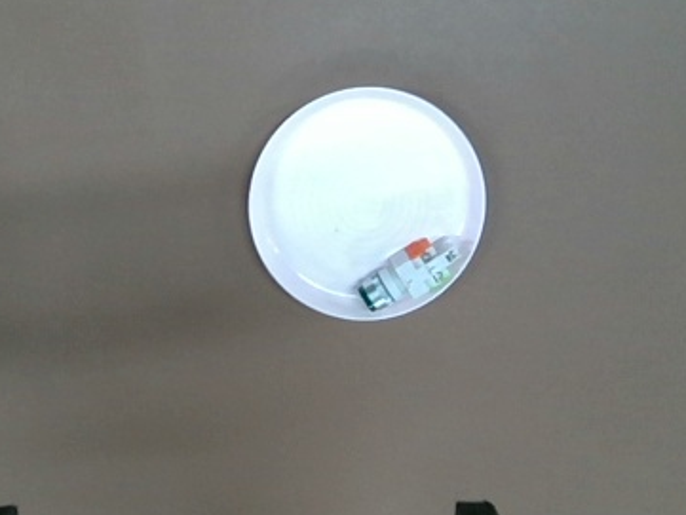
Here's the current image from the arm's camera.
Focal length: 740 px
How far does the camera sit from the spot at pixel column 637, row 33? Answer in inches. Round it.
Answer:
Approx. 23 in
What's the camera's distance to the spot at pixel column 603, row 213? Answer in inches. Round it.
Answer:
Approx. 24 in
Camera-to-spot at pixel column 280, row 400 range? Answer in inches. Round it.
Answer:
Approx. 25 in
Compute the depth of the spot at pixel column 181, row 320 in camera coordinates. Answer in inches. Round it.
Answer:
Approx. 24 in
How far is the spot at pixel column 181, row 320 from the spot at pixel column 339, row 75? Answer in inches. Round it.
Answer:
Approx. 9 in
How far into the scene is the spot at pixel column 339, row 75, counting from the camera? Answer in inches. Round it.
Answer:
Approx. 22 in
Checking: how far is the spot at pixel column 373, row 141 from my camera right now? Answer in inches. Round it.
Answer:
Approx. 23 in
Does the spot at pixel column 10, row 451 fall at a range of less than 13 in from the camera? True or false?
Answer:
False
